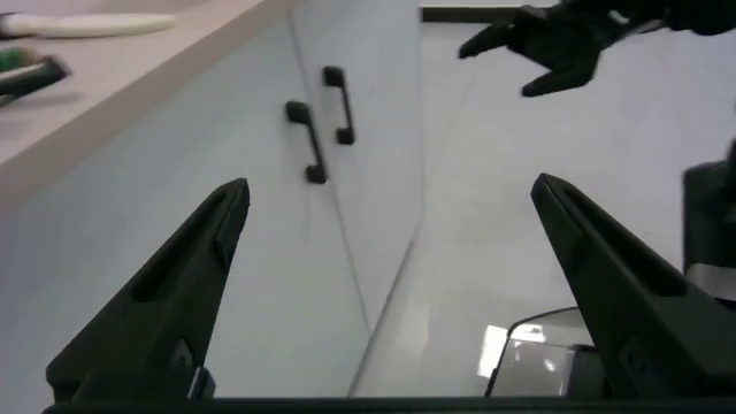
- the cabinet door handles at 316,146 distance to camera: 41cm
- proximity winner pixel 659,357 vs pixel 162,113: Pixel 659,357
- distance to pixel 315,320 minus distance to pixel 167,342: 44cm
- sensor-to-pixel 311,273 distance: 49cm
- depth at pixel 31,392: 21cm
